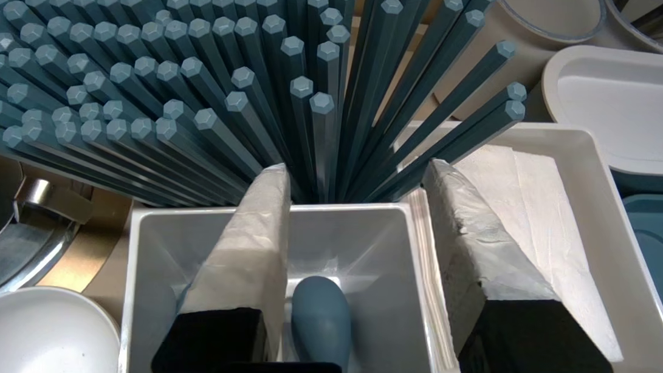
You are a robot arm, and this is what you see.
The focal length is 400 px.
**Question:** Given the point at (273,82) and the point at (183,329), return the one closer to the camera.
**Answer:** point at (183,329)

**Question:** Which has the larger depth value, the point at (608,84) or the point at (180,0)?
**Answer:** point at (608,84)

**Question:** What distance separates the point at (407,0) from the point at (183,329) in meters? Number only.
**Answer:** 0.123

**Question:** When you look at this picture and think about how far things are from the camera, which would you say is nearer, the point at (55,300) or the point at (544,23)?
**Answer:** point at (55,300)

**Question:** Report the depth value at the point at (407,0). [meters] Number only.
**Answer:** 0.137

